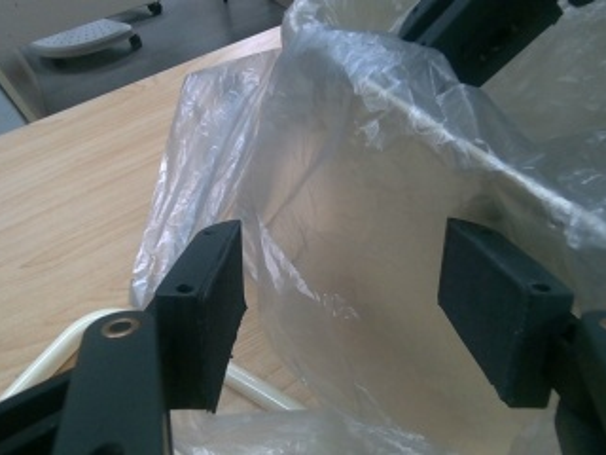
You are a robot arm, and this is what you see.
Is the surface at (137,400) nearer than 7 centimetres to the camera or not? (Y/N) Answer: Y
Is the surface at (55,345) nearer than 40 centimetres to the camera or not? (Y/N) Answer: Y
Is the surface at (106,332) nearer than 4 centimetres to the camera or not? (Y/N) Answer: N
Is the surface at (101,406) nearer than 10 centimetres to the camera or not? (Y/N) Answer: Y
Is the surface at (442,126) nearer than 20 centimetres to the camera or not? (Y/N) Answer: Y
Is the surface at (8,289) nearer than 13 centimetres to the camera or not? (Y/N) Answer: N
